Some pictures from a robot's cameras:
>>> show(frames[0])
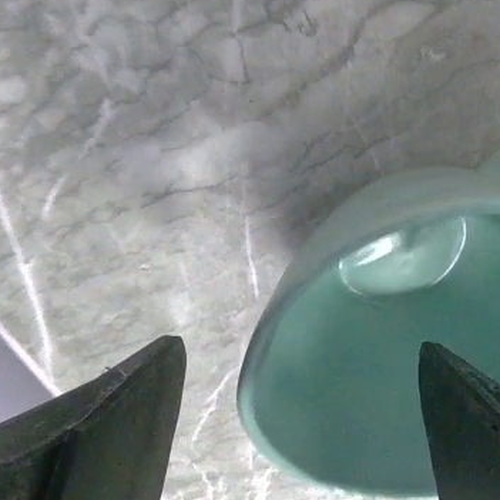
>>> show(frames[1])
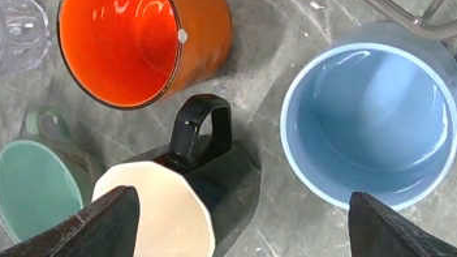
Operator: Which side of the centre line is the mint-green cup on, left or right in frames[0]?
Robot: right
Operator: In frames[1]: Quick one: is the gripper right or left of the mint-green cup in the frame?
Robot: right
